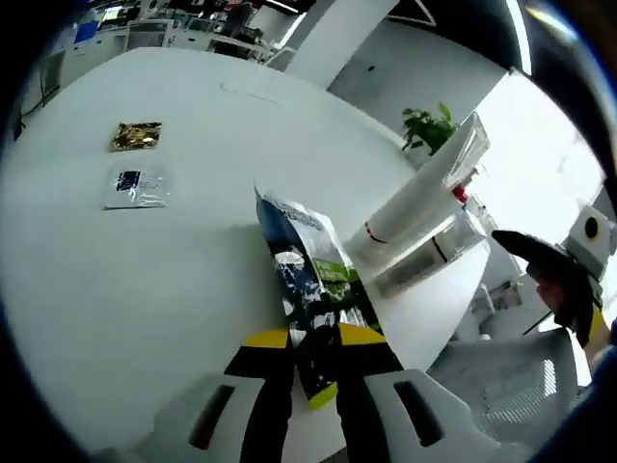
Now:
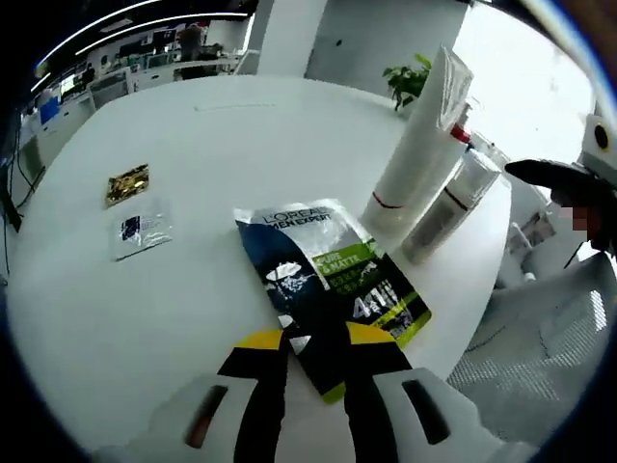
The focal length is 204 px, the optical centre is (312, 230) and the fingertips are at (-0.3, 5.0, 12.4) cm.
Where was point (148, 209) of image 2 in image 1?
[151, 169]
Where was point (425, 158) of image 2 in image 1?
[422, 206]
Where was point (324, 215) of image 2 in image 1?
[319, 227]
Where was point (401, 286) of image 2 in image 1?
[368, 315]
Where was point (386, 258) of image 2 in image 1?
[361, 285]
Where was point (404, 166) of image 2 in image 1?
[402, 208]
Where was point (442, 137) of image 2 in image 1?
[444, 192]
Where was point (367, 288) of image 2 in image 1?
[348, 306]
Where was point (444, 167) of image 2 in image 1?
[436, 218]
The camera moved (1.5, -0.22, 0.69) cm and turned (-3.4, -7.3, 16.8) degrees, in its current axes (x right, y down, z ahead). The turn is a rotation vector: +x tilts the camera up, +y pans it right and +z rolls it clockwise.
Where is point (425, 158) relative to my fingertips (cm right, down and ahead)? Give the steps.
In image 1: (422, 206)
Lens distortion: too large to triangulate
Depth ≈ 14.3 cm
Right of the camera ≈ 9.4 cm
Down from the camera ≈ -6.0 cm
From the fingertips = (right, down, depth) - fingertips = (9.4, -6.0, 14.3) - (-0.3, 5.0, 12.4) = (9.7, -11.0, 1.9) cm
Between the fingers? no
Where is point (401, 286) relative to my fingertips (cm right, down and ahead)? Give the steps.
In image 1: (368, 315)
Lens distortion: too large to triangulate
Depth ≈ 15.9 cm
Right of the camera ≈ 7.6 cm
Down from the camera ≈ 4.8 cm
From the fingertips = (right, down, depth) - fingertips = (7.6, 4.8, 15.9) - (-0.3, 5.0, 12.4) = (7.9, -0.2, 3.5) cm
Between the fingers? no
